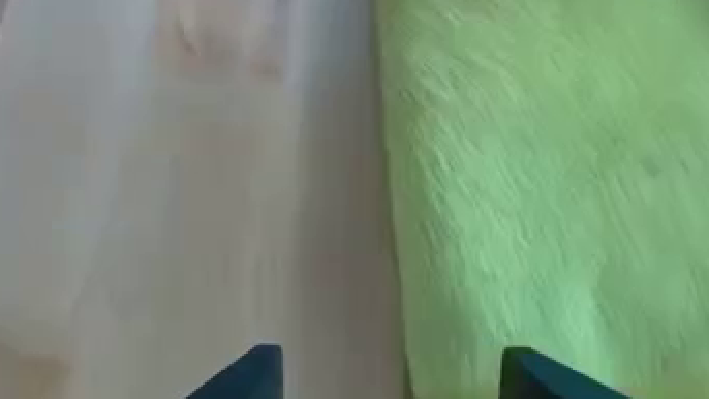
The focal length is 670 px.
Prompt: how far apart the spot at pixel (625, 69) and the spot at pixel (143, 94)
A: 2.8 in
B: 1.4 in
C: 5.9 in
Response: C: 5.9 in

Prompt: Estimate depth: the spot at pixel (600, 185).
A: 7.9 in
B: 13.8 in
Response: A: 7.9 in

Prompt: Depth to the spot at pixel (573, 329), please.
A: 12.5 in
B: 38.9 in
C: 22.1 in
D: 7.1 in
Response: D: 7.1 in

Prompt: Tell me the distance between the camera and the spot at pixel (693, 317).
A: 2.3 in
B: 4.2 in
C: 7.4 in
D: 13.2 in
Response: C: 7.4 in

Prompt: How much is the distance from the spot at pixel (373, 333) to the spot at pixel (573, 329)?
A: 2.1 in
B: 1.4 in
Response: A: 2.1 in

